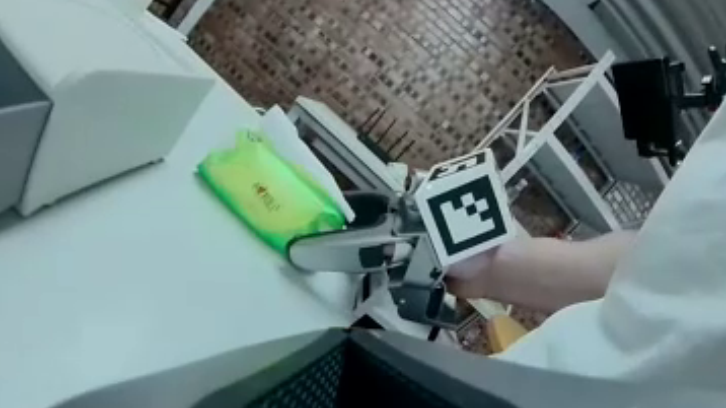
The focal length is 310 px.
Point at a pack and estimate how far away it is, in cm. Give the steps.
Position in the image: (268, 195)
Opposite edges: (220, 149), (315, 235)
Size in the image = √((315 - 220)² + (235 - 149)²) = 128 px
Real size ≈ 11.3 cm
Depth = focal length × real size / size in the image = 310 × 11.3 / 128 = 27.4 cm
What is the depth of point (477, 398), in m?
0.060
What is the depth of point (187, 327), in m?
0.146
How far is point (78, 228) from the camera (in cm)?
13.1
